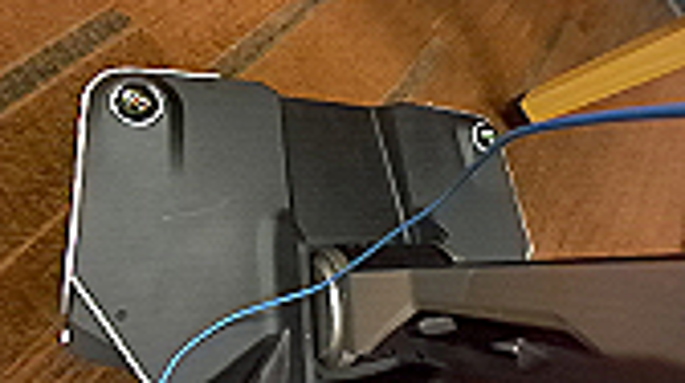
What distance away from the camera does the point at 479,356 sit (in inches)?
9.65

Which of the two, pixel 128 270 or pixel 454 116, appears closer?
pixel 128 270

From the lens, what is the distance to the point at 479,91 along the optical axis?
1.12m

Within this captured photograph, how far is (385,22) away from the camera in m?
1.01

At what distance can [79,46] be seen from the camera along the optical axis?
0.68m

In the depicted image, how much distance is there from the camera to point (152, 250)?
0.39m

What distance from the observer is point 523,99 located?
1134 millimetres

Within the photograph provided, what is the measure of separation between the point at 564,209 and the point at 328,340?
1.10m

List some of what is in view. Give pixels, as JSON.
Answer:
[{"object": "blue cable", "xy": [405, 230]}]

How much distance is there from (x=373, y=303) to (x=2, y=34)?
30.61 inches

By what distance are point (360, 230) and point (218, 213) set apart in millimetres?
204

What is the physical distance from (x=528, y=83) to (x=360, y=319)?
3.863 ft

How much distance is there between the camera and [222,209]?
1.414 ft

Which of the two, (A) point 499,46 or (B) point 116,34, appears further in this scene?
(A) point 499,46

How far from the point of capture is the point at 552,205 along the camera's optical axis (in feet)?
3.83

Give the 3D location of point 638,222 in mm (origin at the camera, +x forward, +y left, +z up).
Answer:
(1360, -1089, -111)

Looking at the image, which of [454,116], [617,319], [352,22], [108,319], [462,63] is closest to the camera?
[617,319]

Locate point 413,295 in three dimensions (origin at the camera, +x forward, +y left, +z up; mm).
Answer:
(294, -57, -82)
